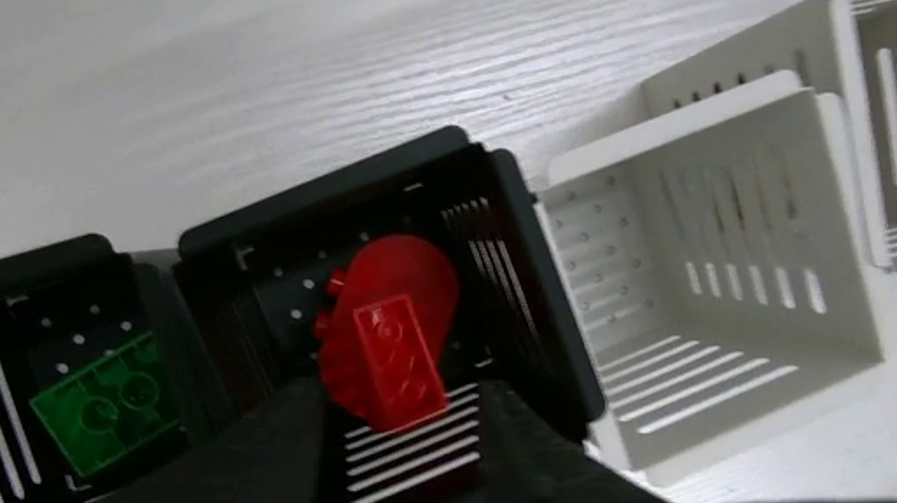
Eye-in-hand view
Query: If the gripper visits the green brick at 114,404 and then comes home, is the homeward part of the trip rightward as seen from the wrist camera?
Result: yes
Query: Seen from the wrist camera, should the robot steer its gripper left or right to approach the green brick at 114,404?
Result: left
